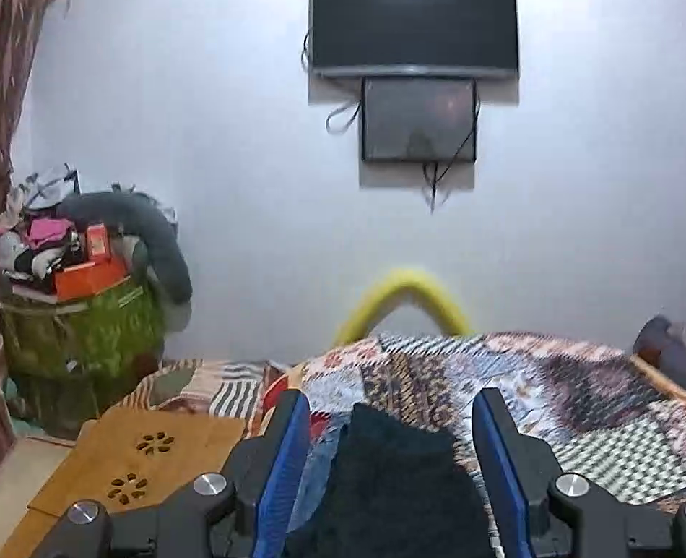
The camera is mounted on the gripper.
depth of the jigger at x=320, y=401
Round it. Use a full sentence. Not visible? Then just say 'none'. none
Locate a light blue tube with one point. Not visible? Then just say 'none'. none
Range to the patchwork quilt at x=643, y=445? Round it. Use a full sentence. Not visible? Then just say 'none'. From where the picture was taken, the patchwork quilt at x=643, y=445 is about 0.6 m away.
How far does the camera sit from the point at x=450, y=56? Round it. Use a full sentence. The point at x=450, y=56 sits 1.4 m from the camera.
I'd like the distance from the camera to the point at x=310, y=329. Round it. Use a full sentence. The estimated depth of the point at x=310, y=329 from the camera is 1.7 m.
